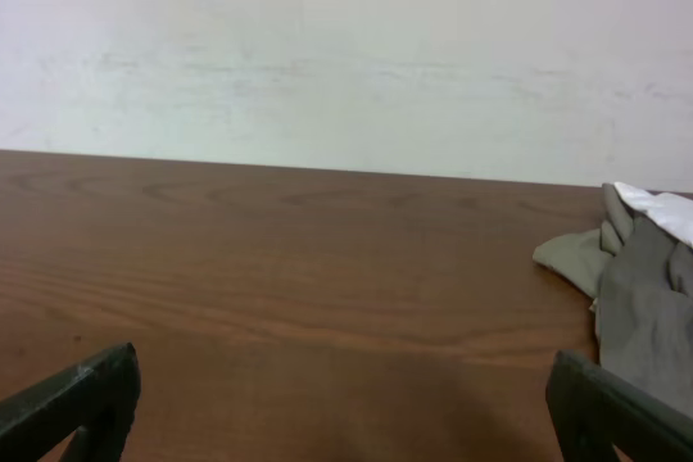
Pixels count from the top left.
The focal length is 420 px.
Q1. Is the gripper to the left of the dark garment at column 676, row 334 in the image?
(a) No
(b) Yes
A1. (b)

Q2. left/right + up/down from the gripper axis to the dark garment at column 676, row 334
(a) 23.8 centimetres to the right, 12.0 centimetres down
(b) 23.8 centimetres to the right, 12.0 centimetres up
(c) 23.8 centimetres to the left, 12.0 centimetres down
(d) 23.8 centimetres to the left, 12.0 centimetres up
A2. (a)

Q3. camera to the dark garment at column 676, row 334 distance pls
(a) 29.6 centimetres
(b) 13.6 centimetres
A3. (a)

